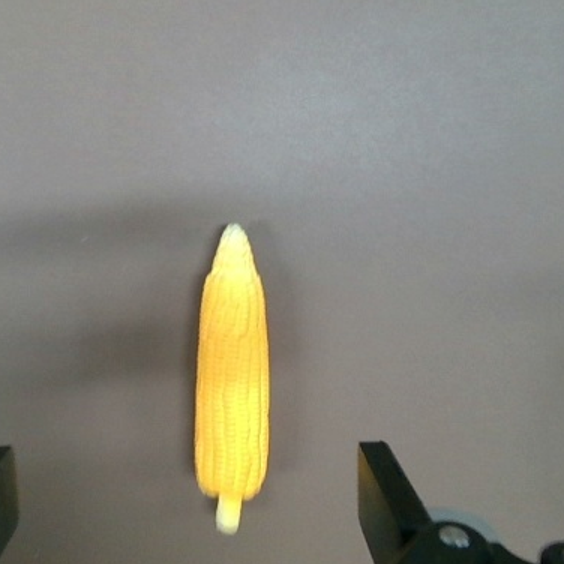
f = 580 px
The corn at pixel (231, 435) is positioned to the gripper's right.
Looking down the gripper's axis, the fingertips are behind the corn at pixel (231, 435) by 0.194 m.
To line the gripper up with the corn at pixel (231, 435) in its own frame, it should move 0.015 m right and 0.088 m down.
